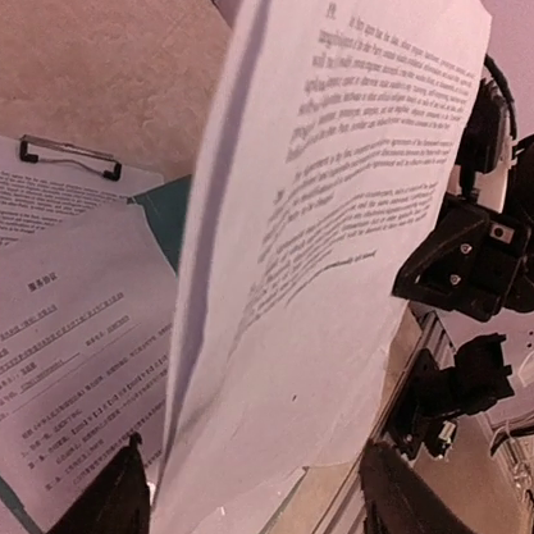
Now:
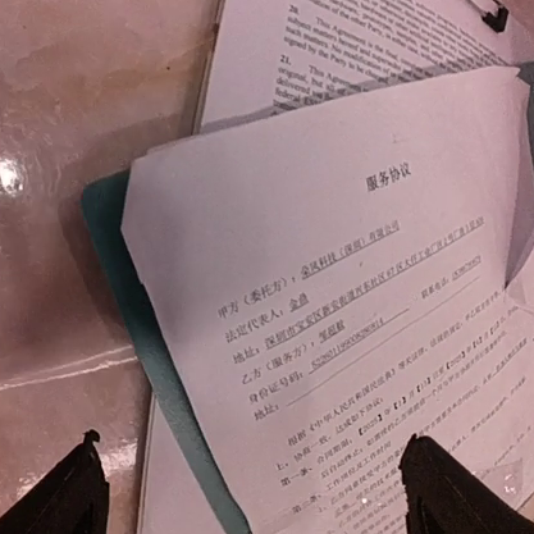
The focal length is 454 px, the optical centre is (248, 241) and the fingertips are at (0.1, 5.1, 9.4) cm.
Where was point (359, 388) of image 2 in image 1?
[60, 402]
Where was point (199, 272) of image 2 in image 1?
out of view
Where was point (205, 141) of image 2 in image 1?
out of view
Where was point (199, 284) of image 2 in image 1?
out of view
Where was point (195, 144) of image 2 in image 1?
out of view
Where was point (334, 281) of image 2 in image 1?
[22, 340]
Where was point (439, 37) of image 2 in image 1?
[68, 198]
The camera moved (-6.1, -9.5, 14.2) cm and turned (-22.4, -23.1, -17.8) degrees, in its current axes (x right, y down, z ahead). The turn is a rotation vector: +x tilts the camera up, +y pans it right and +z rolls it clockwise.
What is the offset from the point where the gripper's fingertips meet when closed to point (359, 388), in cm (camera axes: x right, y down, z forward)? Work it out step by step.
Match in image 1: (60, 402)
Lens distortion: noticeable, but triangulation still works here
With the camera's turn undone = (60, 402) rotated by (22.4, 23.1, 17.8) degrees = (247, 183)
Shift in y = 183 - 388 = -205 px
Pixels from centre = 183 - 241 = -58 px
Depth = (focal length * move down - pixels from centre * move ahead) / shift = (454 * (-9.5) - (-58) * 14.2) / (-205) = (-4313 - (-823.6)) / (-205) = -3489.4 / (-205) = 17.0 cm
Right of the camera ≈ 4.4 cm
Down from the camera ≈ 5.8 cm
Offset = (right, down, depth) - fingertips = (4.4, 5.8, 17.0) - (0.1, 5.1, 9.4) = (4.3, 0.7, 7.6) cm
Would closing now pinch that exact spot? no
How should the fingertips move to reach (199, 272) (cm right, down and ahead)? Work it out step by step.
Match in image 1: out of view, so can't triangulate
Depth ≈ 14.2 cm
Right of the camera = (x - centre x) * depth / focal length = (199 - 248) * 14.2 / 454 = -1.5 cm
Down from the camera = (y - centre y) * depth / focal length = (272 - 241) * 14.2 / 454 = 1.0 cm
Offset = (right, down, depth) - fingertips = (-1.5, 1.0, 14.2) - (0.1, 5.1, 9.4) = (-1.6, -4.1, 4.8) cm
Would closing now pinch that exact spot? no
